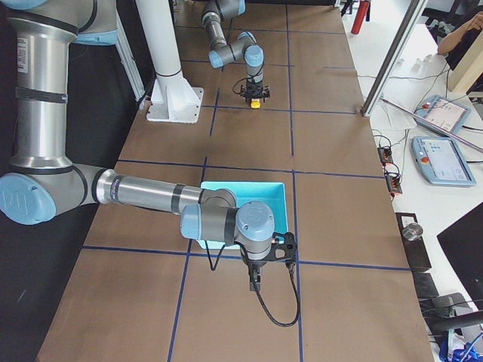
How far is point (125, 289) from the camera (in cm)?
95.5
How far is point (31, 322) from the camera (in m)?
0.942
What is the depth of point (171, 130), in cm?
138.6
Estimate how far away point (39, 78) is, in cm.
54.9
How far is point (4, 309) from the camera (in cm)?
80.9
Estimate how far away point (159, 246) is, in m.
1.041
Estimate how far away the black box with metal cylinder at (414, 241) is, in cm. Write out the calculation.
Physical span ≈ 22.6 cm
Edges: (407, 213), (421, 269)
Apparent span = √((421 - 407)² + (269 - 213)²) = 58 px
Focal length ≈ 280 px
Distance from the camera = focal length × physical span / apparent span = 280 × 22.6 / 58 = 109.1 cm
